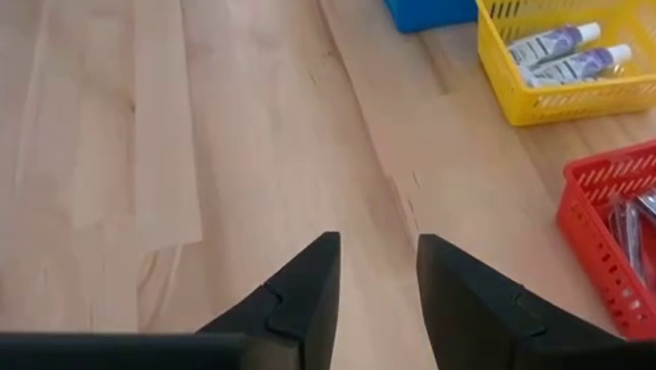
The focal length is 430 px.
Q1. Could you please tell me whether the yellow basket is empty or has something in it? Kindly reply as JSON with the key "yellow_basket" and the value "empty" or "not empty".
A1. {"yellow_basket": "not empty"}

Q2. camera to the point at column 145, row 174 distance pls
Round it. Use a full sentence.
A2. The point at column 145, row 174 appears at a camera distance of 34 centimeters.

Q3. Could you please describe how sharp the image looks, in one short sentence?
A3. The image is somewhat soft and low in resolution, but the main objects are still recognisable.

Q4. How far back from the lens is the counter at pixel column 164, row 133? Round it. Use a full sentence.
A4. From where the picture was taken, the counter at pixel column 164, row 133 is about 35 centimeters away.

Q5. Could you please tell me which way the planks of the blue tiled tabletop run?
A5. The tabletop is brown wood, not blue tile.

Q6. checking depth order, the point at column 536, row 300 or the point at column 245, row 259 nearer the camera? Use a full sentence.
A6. The point at column 536, row 300 and the point at column 245, row 259 differ in depth, and the closer of them is the point at column 536, row 300.

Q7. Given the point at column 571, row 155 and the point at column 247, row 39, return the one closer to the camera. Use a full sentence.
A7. Of the point at column 571, row 155 and the point at column 247, row 39, the lower depth value goes to the point at column 571, row 155.

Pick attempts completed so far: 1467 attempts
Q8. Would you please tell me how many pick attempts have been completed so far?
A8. 1467 attempts

